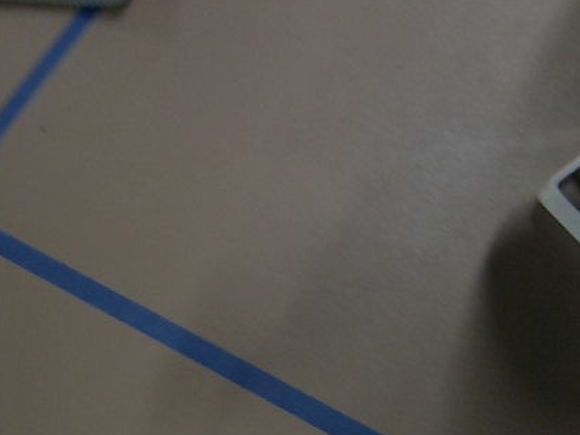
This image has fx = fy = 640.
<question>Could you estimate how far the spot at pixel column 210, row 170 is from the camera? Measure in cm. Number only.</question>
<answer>28.4</answer>
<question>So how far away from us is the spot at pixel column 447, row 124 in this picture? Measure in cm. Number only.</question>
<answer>29.9</answer>
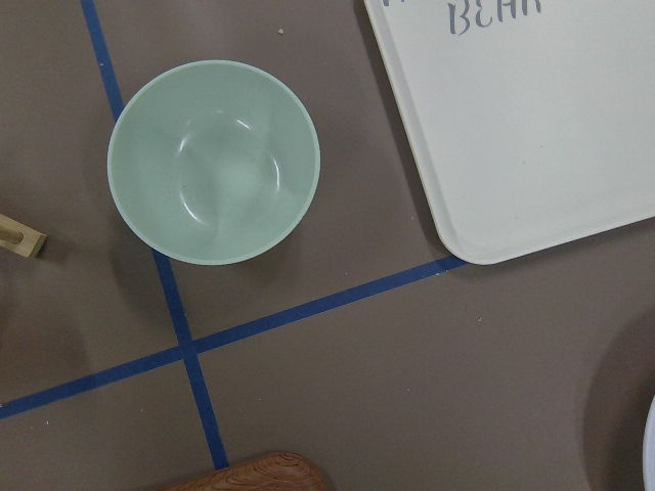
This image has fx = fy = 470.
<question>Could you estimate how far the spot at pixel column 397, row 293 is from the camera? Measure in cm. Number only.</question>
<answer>35.2</answer>
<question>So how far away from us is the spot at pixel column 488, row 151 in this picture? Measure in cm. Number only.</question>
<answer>36.5</answer>
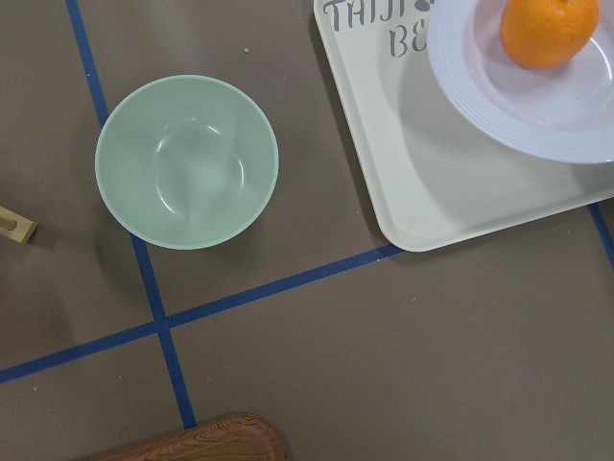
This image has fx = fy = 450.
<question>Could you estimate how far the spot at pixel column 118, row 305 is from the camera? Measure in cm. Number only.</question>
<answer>36.8</answer>
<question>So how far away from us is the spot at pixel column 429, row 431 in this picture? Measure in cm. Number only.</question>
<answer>37.2</answer>
